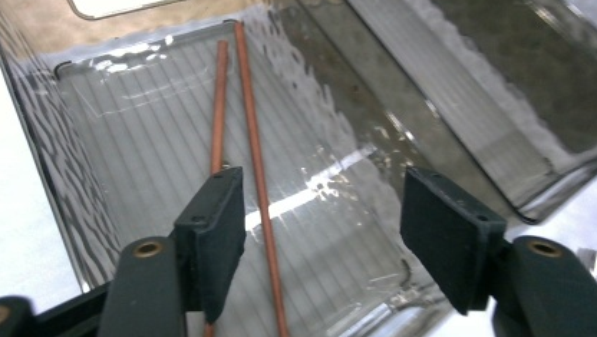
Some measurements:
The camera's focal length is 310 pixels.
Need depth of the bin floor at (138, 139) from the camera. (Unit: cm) Around 21.1 centimeters.
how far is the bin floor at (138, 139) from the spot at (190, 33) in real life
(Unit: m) Estimated: 0.107 meters.
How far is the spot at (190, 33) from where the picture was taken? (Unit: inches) Approximately 10.2 inches.
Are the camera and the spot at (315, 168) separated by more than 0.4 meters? No
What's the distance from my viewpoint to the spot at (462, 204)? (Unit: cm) Looks like 7.7 centimeters.
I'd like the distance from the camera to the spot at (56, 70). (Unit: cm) Maybe 22.2 centimeters.
